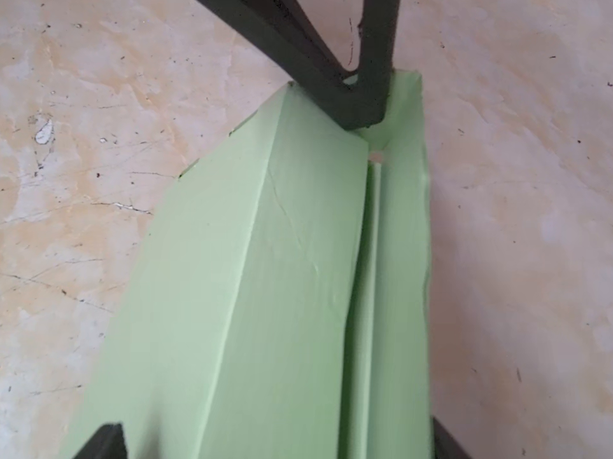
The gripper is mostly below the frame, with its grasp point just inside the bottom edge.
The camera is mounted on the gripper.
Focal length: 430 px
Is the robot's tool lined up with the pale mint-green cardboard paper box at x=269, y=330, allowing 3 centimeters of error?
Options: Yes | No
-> Yes
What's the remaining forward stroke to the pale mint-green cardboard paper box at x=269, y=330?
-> 0.7 inches
